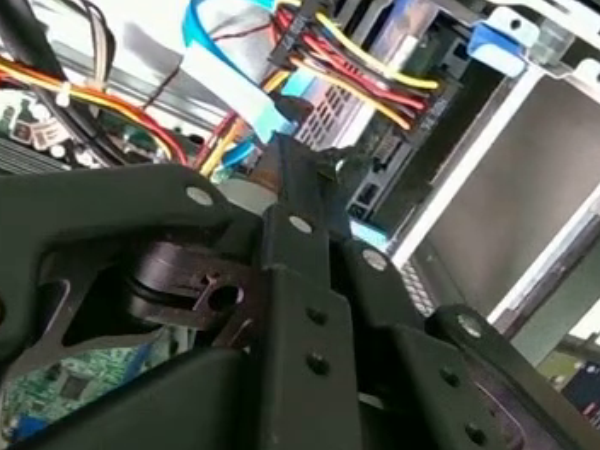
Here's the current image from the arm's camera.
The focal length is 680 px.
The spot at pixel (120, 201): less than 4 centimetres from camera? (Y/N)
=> N
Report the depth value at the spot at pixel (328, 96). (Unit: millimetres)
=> Depth: 266 millimetres.
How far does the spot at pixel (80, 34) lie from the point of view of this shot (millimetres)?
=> Estimated at 340 millimetres.
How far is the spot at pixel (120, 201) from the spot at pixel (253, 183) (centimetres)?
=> Around 4.6 centimetres, point to point.
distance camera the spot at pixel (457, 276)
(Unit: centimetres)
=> It's roughly 32.1 centimetres from the lens.
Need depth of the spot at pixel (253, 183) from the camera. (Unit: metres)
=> Looks like 0.141 metres.
